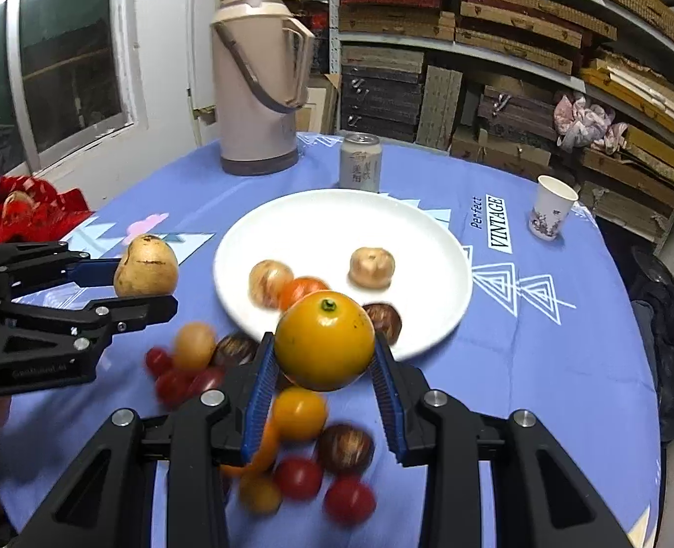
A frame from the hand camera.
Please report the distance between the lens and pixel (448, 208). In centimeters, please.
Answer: It's 44.4 cm away.
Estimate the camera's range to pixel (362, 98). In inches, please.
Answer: 50.3 in or so.
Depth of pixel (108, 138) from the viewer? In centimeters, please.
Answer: Looks like 98.9 cm.
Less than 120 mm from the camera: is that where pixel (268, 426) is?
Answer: nope
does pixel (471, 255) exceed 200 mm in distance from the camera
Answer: yep
